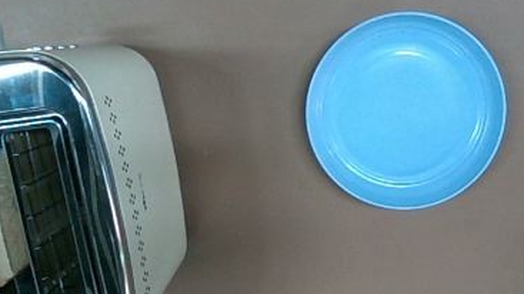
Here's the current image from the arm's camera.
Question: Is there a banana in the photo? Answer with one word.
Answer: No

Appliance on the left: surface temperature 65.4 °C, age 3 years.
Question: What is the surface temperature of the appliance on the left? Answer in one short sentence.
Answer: Its surface temperature is 65.4 °C.

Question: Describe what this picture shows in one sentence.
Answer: A blue plate sits on a brown surface, with part of a cream and shiny metal toaster on the left.

Question: I'm curious how wide the blue plate at column 406, row 109 is. Report lengths in centimeters.
Answer: roughly 20.3 cm

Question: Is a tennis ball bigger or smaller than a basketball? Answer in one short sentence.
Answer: A tennis ball is smaller than a basketball.

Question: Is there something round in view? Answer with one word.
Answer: Yes

